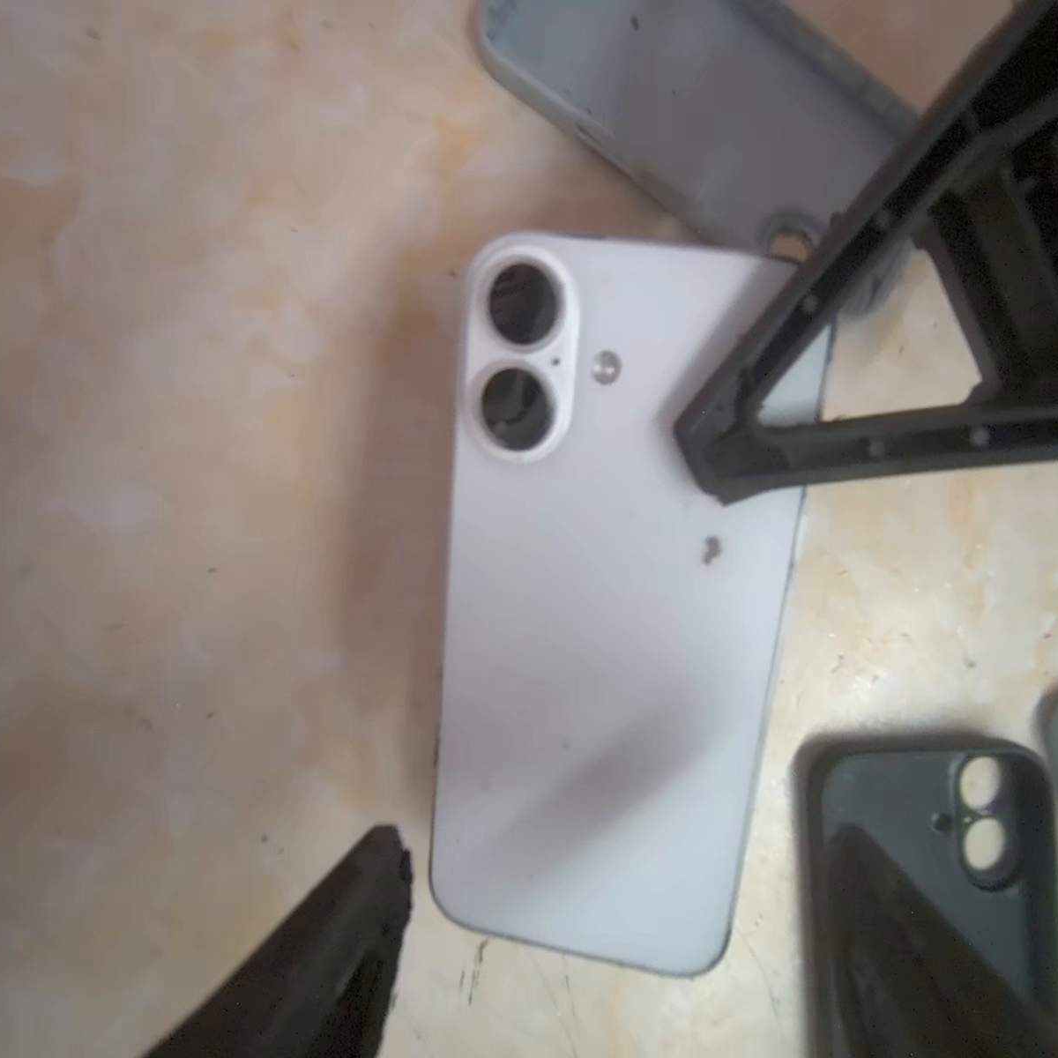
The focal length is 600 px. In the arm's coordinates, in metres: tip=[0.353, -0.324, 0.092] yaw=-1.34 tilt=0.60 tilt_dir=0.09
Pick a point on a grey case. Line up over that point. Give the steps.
Grey case: at (679, 100)
Spot straight below the gripper: (593, 801)
Error right in the picture ~ 0.031 m
Error up in the picture ~ 0.191 m
Picture right, in the arm's axes = (cos(yaw), sin(yaw)) = (cos(-1.34), sin(-1.34)) = (0.229, -0.973)
Picture up, in the arm's axes = (-sin(yaw), cos(yaw)) = (0.973, 0.229)
Move = error right * picture right + error up * picture up = 0.031 * (0.229, -0.973) + 0.191 * (0.973, 0.229) = (0.193, 0.014) m
Target = tip + move = (0.353, -0.324) + (0.193, 0.014) = (0.546, -0.310) m
Distance to move = sqrt(0.193**2 + 0.014**2) = 0.194 m
Lined up before the move (within 0.02 m)? 0.194 >= 0.02, so no
